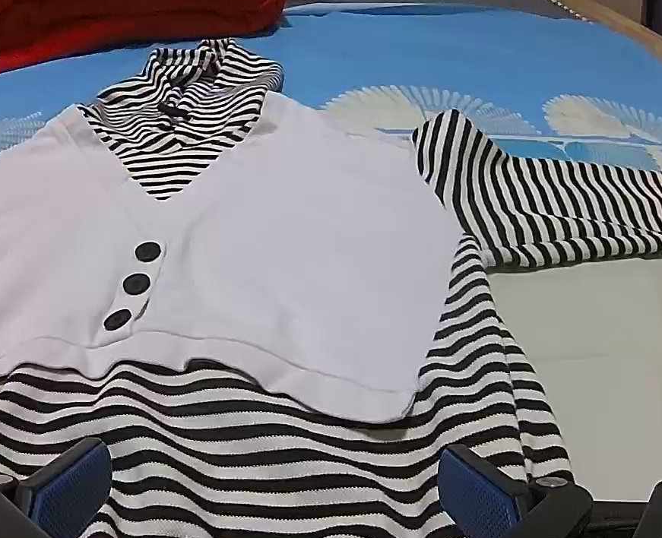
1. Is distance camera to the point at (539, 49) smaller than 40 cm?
no
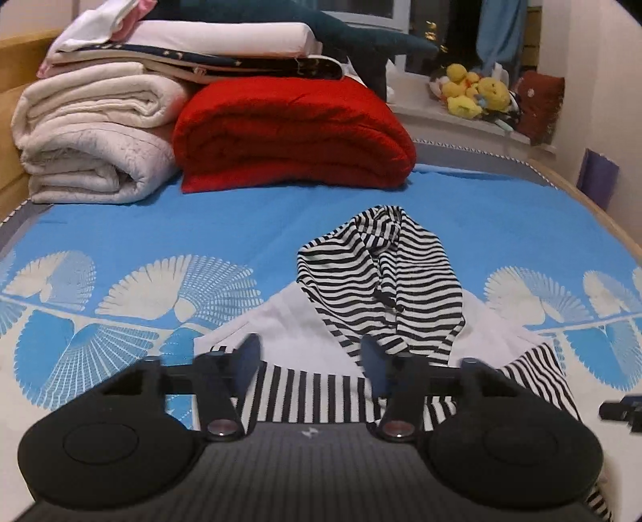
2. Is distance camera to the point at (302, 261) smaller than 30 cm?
no
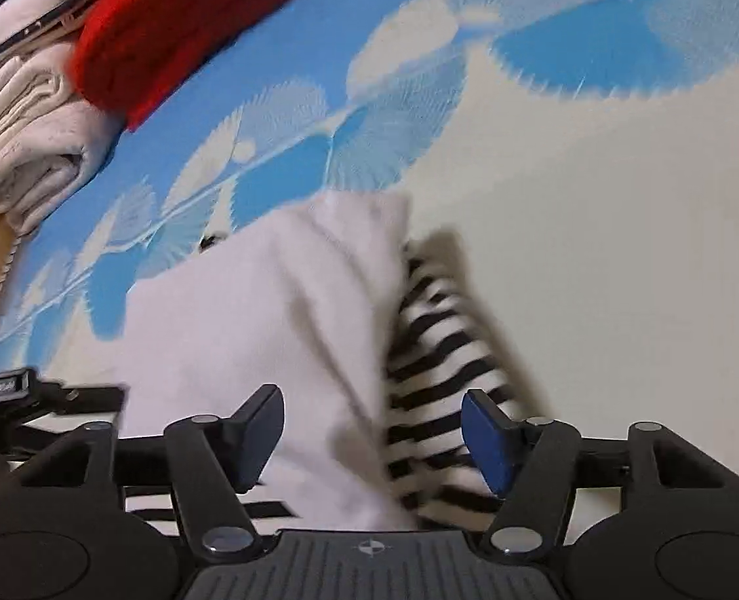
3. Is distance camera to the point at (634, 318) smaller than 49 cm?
yes
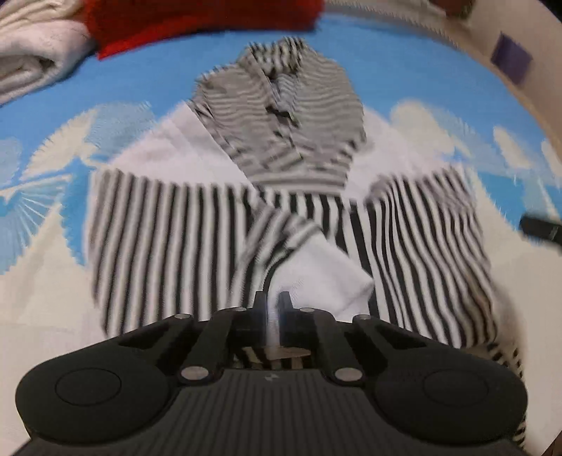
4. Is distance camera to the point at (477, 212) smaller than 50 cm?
yes
